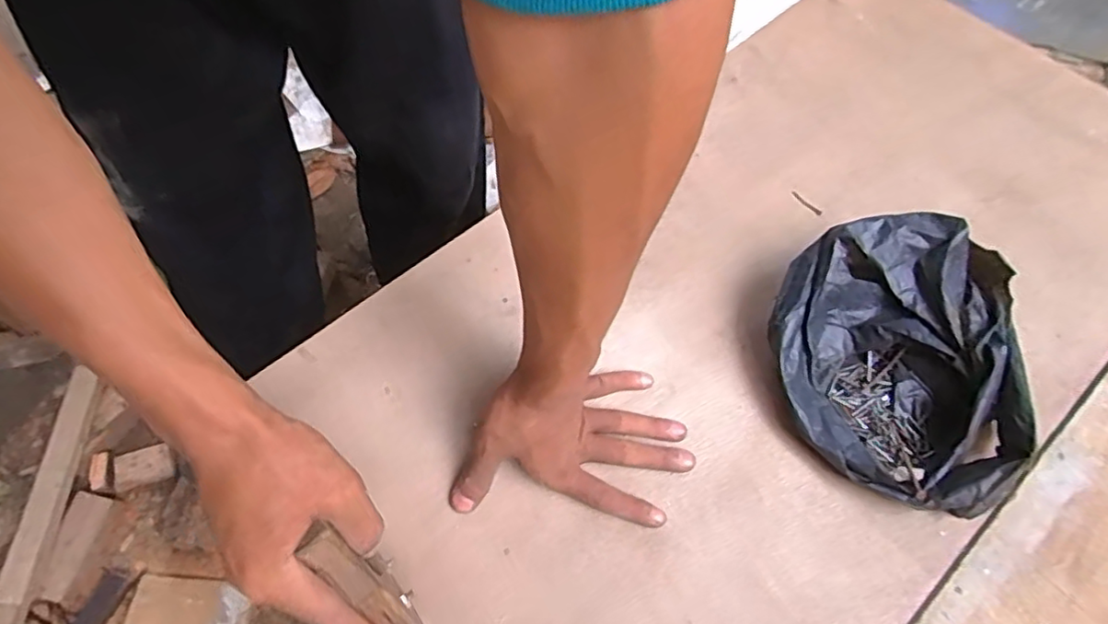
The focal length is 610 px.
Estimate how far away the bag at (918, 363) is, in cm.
44.3
